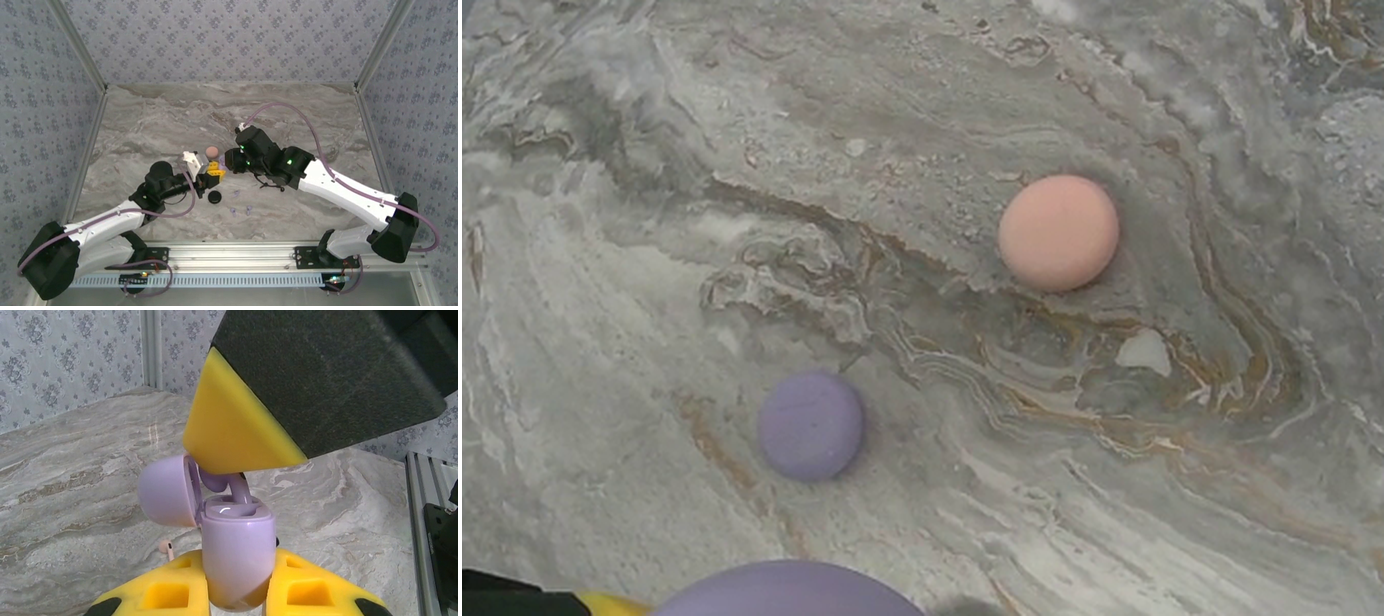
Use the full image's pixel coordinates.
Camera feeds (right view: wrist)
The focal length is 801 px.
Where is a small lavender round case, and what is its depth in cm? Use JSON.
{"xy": [812, 427], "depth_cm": 34.6}
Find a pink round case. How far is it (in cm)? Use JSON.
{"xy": [1059, 231], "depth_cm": 32.4}
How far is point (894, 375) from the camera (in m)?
0.359
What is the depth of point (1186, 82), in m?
0.339
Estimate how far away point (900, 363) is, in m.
0.359
